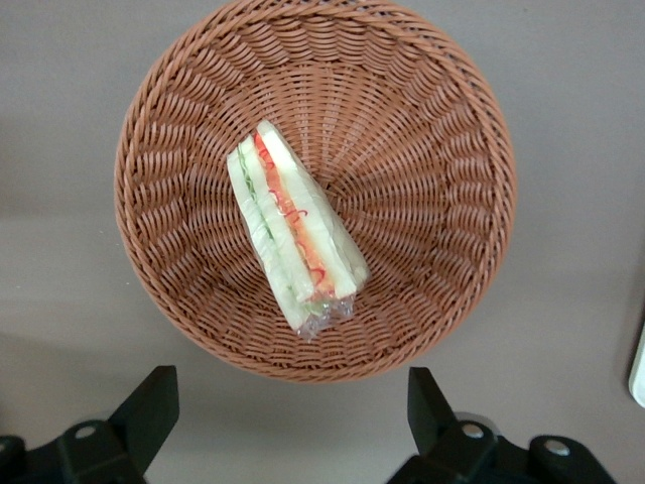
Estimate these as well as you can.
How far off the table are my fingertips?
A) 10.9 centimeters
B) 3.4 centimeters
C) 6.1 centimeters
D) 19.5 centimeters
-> D
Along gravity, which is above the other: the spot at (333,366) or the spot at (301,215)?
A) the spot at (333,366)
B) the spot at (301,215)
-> B
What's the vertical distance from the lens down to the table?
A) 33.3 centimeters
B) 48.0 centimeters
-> A
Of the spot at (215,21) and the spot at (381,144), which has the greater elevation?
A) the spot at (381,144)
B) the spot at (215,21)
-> B
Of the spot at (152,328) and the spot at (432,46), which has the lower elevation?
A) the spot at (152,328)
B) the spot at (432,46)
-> A
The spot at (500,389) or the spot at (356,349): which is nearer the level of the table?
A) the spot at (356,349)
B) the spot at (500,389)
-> B
